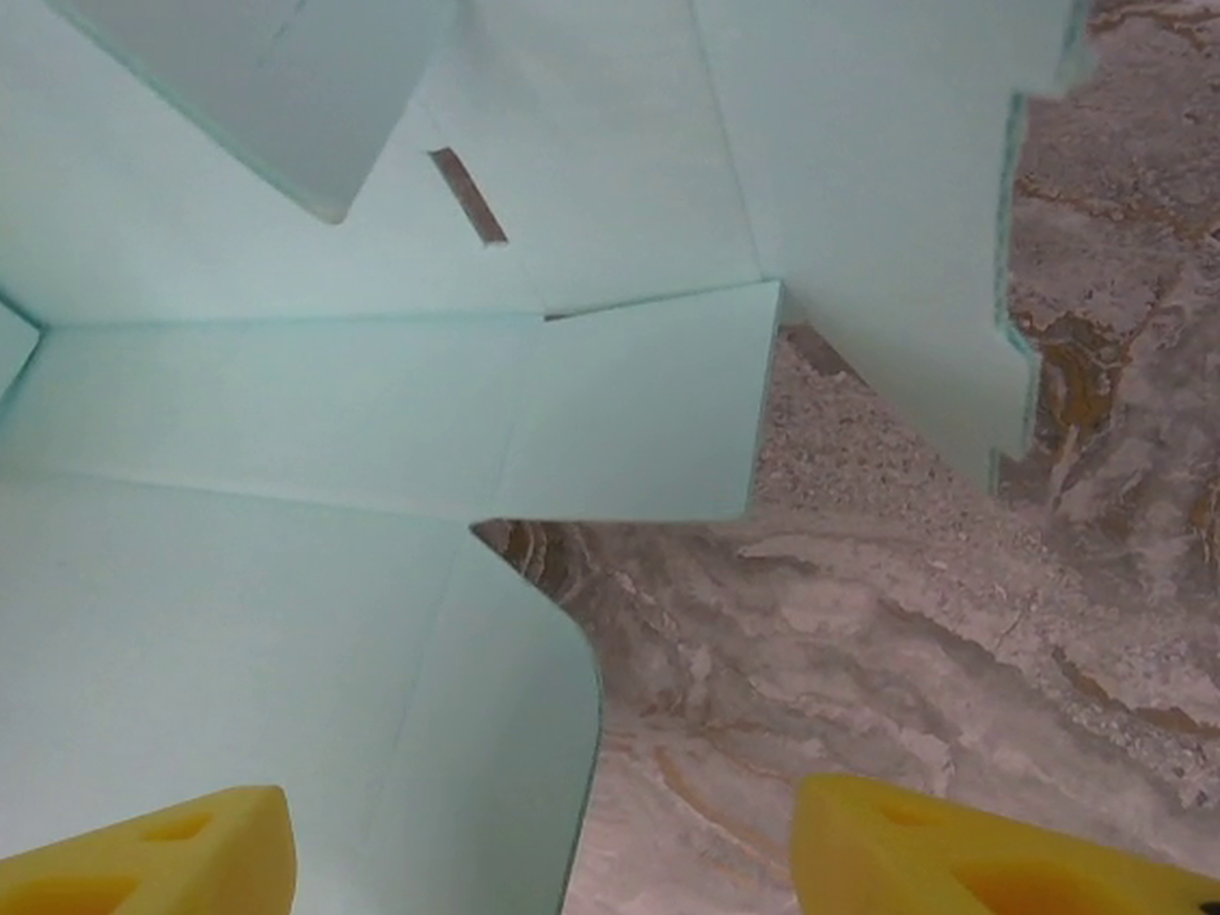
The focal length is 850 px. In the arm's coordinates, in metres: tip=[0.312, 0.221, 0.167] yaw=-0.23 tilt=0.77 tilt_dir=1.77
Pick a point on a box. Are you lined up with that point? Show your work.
Box: pixel (273, 633)
Spot straight below the gripper: (575, 809)
Error right in the image ≈ -0.056 m
Error up in the image ≈ 0.026 m
Image right, in the arm's axes = (cos(yaw), sin(yaw)) = (cos(-0.23), sin(-0.23)) = (0.974, -0.228)
Image up, in the arm's axes = (-sin(yaw), cos(yaw)) = (0.228, 0.974)
Move = error right · image right + error up · image up = -0.056 · (0.974, -0.228) + 0.026 · (0.228, 0.974) = (-0.049, 0.038) m
Target = tip + move = (0.312, 0.221) + (-0.049, 0.038) = (0.263, 0.259) m
Length of the move = √((-0.049)² + 0.038²) = 0.062 m
Lined up (within 0.02 m)? 0.062 ≥ 0.02, so no
